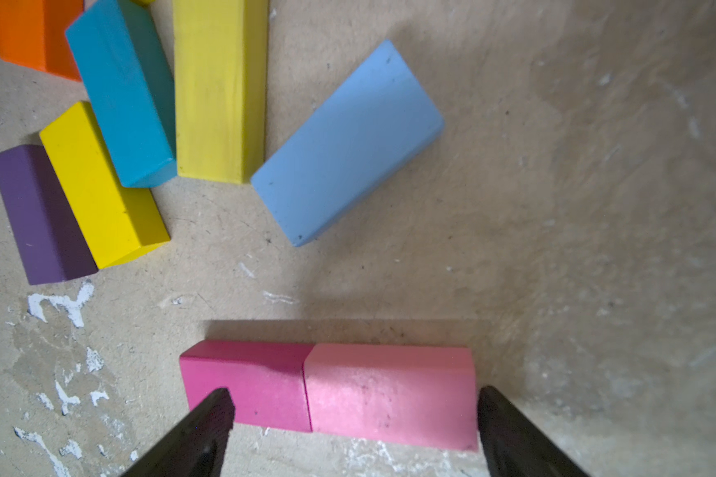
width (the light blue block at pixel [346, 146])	0.03 m
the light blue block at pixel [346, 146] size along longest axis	0.06 m
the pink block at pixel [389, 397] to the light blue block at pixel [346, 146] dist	0.08 m
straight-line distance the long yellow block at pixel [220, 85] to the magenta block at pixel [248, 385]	0.11 m
